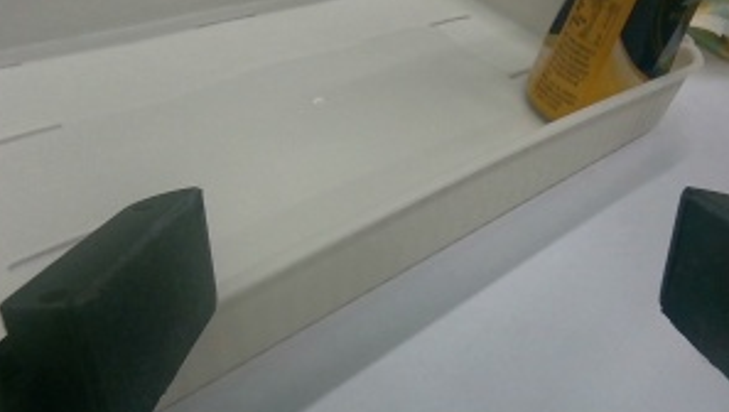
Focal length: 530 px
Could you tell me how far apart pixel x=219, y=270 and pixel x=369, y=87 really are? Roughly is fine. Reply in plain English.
Around 13 centimetres.

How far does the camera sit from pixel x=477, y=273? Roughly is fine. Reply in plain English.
Somewhere near 18 centimetres.

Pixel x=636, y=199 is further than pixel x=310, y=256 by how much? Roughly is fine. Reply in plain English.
Depth difference is 8 centimetres.

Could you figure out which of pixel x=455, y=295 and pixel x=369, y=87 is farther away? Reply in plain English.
Pixel x=369, y=87 is further away.

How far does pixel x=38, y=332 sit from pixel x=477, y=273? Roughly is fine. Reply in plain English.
It comes to 14 centimetres.

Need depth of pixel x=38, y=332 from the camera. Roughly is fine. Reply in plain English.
Pixel x=38, y=332 sits about 6 centimetres away.

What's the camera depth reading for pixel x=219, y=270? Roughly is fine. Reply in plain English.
17 centimetres, roughly.

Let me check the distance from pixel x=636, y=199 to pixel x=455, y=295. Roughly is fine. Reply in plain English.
I get 10 centimetres.

